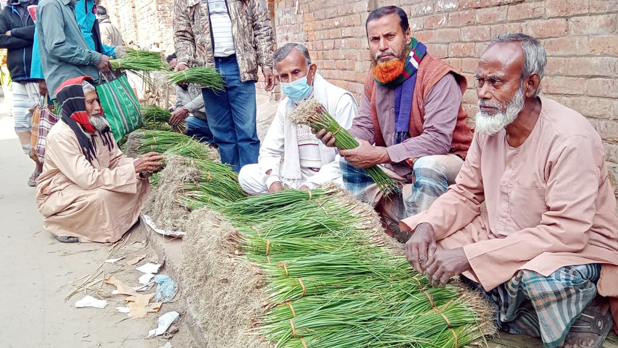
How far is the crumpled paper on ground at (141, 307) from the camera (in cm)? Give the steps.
Endpoints: (126, 305), (161, 305)
Actual size: about 24.8 cm
Size in the image = 161 - 126 = 35 px
Focal length: about 490 px
Distance from the camera = focal length * actual size / size in the image = 490 * 24.8 / 35 = 347.2 cm
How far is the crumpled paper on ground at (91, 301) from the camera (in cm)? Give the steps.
Endpoints: (75, 303), (107, 304)
Actual size: about 23.6 cm
Size in the image = sqrt((107 - 75)^2 + (304 - 303)^2) = 32 px
Distance from the camera = focal length * actual size / size in the image = 490 * 23.6 / 32 = 361.4 cm
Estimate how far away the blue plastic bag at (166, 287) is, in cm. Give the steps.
Endpoints: (165, 274), (165, 302)
Actual size: about 20.8 cm
Size in the image = 302 - 274 = 28 px
Distance from the camera = focal length * actual size / size in the image = 490 * 20.8 / 28 = 364.0 cm
